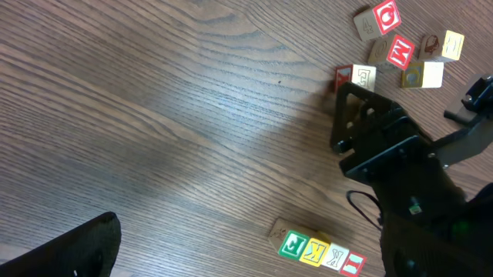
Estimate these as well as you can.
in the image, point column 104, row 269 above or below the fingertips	Below
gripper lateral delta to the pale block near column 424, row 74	Right 21 cm
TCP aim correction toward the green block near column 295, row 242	Right 5 cm; down 15 cm
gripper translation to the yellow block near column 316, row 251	Right 8 cm; down 17 cm; forward 13 cm
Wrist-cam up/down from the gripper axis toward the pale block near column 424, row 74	Up
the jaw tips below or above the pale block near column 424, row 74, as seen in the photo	Below
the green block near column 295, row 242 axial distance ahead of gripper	12 cm
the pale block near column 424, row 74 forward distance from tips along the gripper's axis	23 cm
